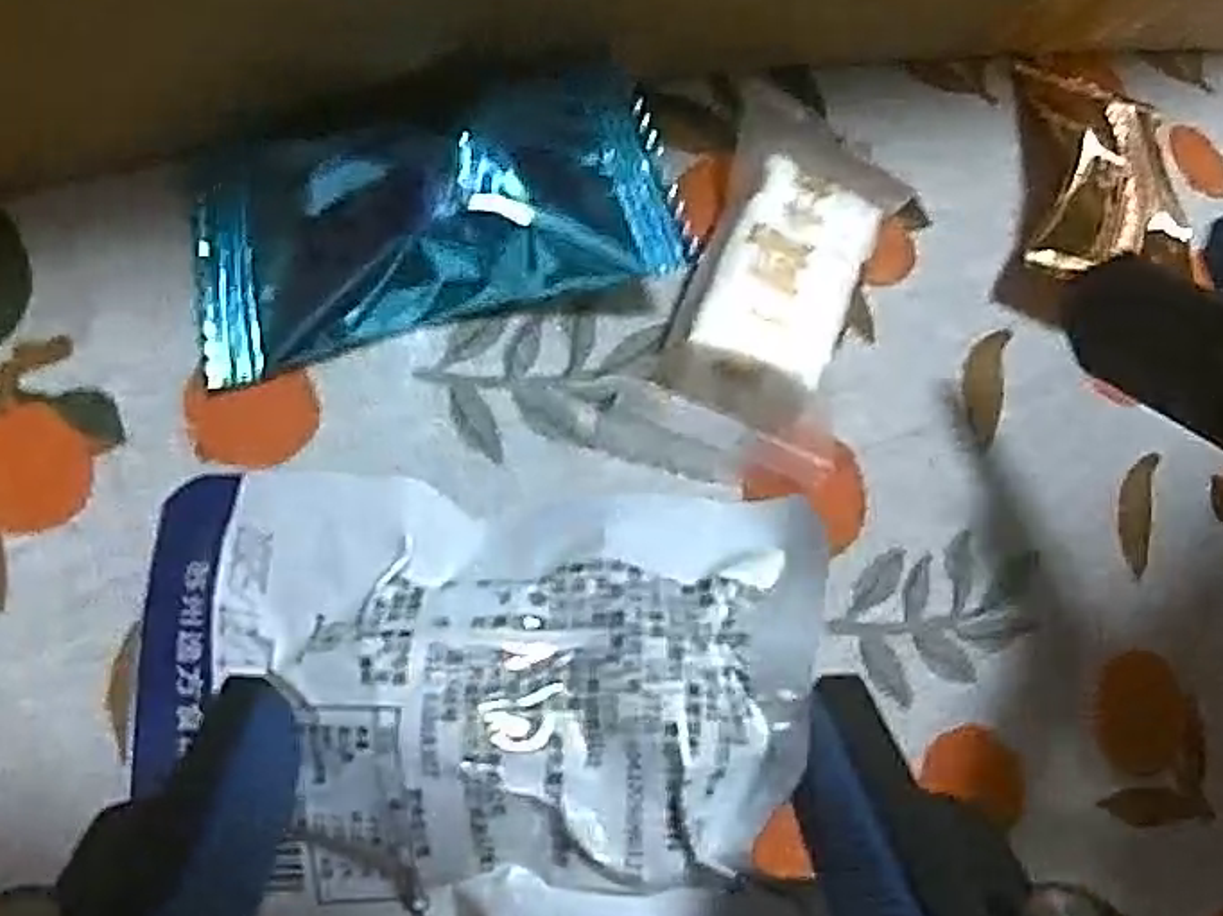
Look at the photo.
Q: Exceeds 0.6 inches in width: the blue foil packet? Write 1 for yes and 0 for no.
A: 1
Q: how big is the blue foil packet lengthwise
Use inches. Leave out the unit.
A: 2.8
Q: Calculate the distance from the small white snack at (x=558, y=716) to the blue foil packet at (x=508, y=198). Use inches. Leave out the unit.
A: 3.0
